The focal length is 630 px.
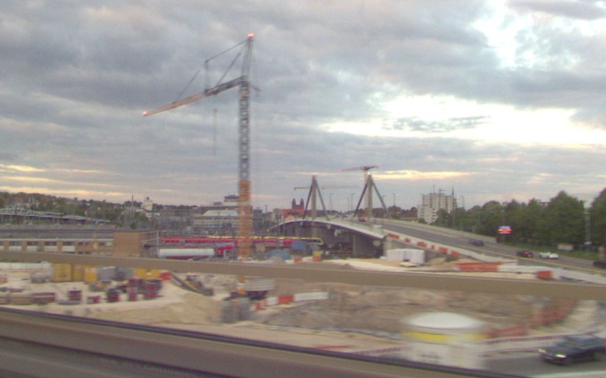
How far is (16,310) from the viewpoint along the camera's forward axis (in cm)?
5898

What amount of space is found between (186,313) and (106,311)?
26.5ft

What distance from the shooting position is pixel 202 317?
2503 inches

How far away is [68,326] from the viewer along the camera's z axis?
56888mm

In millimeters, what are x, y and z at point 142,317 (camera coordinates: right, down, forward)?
(-15844, 12136, 60626)

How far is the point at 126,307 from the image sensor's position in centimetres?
6105

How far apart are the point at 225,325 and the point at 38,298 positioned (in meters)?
19.8

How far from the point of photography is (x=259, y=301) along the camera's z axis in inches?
3131

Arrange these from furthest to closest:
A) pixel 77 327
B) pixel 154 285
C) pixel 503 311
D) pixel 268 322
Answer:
pixel 503 311 > pixel 154 285 > pixel 268 322 > pixel 77 327

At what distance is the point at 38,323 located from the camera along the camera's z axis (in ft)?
187

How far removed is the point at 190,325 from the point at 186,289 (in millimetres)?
19147

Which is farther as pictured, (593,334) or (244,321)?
(244,321)

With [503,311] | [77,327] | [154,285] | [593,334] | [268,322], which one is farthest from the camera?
[503,311]

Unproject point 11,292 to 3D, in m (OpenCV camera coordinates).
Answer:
(-29.45, 10.17, 61.45)

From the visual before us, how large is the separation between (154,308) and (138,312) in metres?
1.97

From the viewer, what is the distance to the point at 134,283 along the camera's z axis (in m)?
64.6

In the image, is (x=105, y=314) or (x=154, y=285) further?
(x=154, y=285)

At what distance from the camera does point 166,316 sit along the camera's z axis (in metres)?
62.0

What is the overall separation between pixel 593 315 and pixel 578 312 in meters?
1.83

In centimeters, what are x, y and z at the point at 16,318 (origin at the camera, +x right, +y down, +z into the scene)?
(-2742, 1196, 5810)

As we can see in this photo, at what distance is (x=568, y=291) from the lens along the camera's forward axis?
75635 millimetres

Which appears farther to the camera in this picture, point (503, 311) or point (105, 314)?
point (503, 311)

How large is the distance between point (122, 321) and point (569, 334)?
38.6m
